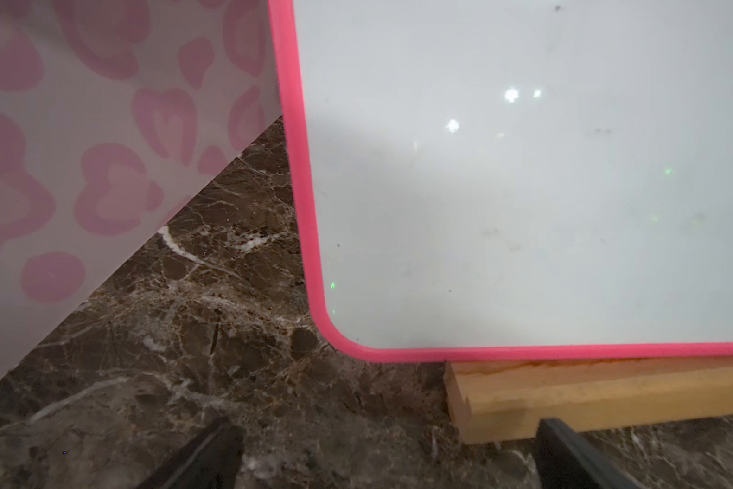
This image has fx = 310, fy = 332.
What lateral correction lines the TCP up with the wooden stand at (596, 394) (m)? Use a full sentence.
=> The TCP must translate sideways to align with the wooden stand, by 0.071 m right.
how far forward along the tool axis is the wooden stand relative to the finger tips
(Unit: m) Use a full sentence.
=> The axial distance from the jaws to the wooden stand is 0.013 m.
